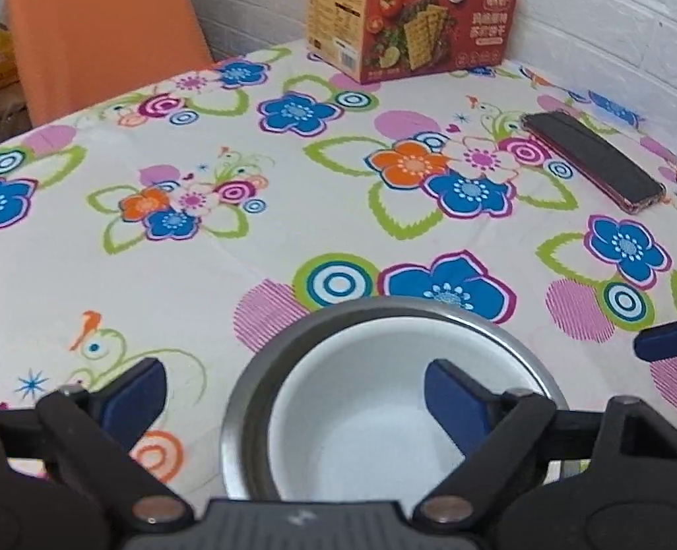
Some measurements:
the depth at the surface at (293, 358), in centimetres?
The surface at (293, 358) sits about 20.8 centimetres away.
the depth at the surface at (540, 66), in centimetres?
The surface at (540, 66) sits about 56.8 centimetres away.
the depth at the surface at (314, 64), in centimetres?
The surface at (314, 64) sits about 52.8 centimetres away.
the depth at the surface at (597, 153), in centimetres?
The surface at (597, 153) sits about 42.4 centimetres away.
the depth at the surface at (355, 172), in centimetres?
The surface at (355, 172) sits about 38.0 centimetres away.
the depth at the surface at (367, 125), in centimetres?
The surface at (367, 125) sits about 43.5 centimetres away.
